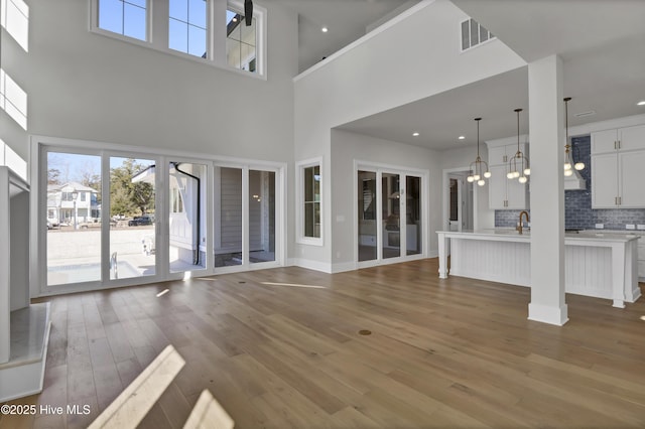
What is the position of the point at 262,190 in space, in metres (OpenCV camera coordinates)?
(-1.31, -0.52, 7.19)

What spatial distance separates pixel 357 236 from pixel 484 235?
2.59 m

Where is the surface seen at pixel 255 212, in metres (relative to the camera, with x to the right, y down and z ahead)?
(-1.44, -0.03, 7.07)

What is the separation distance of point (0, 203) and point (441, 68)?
198 inches

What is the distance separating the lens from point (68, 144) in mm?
5043

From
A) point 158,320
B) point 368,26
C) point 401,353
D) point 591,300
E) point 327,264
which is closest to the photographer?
point 401,353

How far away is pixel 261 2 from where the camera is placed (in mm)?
7133

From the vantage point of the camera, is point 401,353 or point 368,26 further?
point 368,26

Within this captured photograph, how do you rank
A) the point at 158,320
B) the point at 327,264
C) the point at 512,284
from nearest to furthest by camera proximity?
the point at 158,320
the point at 512,284
the point at 327,264

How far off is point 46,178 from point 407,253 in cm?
728

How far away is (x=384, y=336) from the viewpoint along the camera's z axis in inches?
126

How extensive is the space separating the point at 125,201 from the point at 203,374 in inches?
164

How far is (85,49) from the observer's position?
5.19 m

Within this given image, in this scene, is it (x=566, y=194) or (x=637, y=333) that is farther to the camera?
(x=566, y=194)

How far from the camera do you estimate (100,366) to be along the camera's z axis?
2.62 metres

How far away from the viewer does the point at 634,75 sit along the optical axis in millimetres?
4141

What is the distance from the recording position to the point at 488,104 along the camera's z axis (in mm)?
5223

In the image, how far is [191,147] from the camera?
6.18 m

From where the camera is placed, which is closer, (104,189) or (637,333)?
(637,333)

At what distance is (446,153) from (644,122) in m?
3.95

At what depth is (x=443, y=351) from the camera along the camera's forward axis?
2824 mm

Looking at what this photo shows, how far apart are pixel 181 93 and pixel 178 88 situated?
3.8 inches

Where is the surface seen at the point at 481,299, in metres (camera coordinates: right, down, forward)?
(2.17, 1.17, 4.50)
